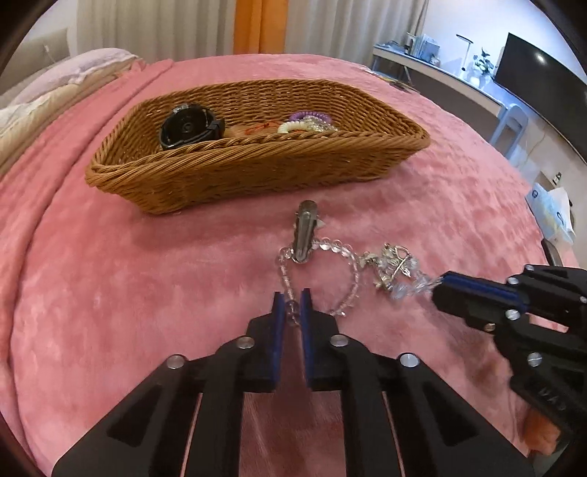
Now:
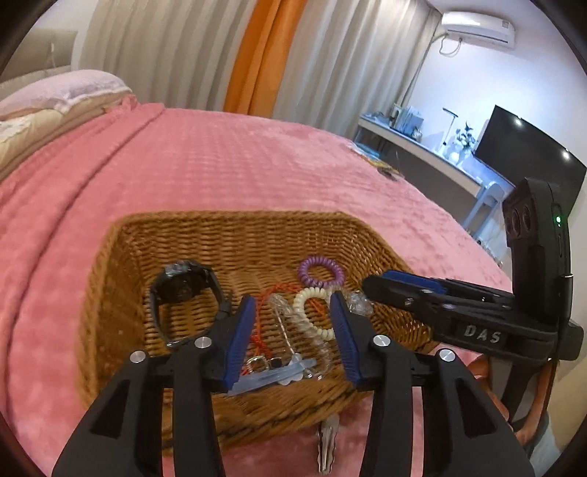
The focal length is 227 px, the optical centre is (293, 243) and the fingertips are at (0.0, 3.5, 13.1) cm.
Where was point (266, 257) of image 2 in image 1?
[260, 112]
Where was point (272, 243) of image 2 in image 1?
[265, 102]
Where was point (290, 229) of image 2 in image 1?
[279, 91]
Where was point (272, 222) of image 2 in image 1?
[262, 86]
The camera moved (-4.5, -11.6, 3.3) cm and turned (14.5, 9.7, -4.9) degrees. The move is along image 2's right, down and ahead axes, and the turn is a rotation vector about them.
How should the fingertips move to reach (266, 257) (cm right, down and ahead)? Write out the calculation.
Same point in image 1: (260, 112)
Lens distortion: too large to triangulate
Estimated depth: about 24.1 cm
Right of the camera = (x - centre x) * depth / focal length = (266 - 293) * 24.1 / 227 = -2.9 cm
Down from the camera = (y - centre y) * depth / focal length = (257 - 243) * 24.1 / 227 = 1.5 cm
Offset = (right, down, depth) - fingertips = (-2.9, 1.5, 24.1) - (0.0, 3.5, 13.1) = (-2.9, -2.0, 11.0) cm
Between the fingers? no
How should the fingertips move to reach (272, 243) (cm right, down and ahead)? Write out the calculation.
Same point in image 1: (265, 102)
Lens distortion: too large to triangulate
Estimated depth: about 24.1 cm
Right of the camera = (x - centre x) * depth / focal length = (272 - 293) * 24.1 / 227 = -2.2 cm
Down from the camera = (y - centre y) * depth / focal length = (243 - 243) * 24.1 / 227 = 0.0 cm
Offset = (right, down, depth) - fingertips = (-2.2, 0.0, 24.1) - (0.0, 3.5, 13.1) = (-2.2, -3.5, 11.0) cm
Between the fingers? no
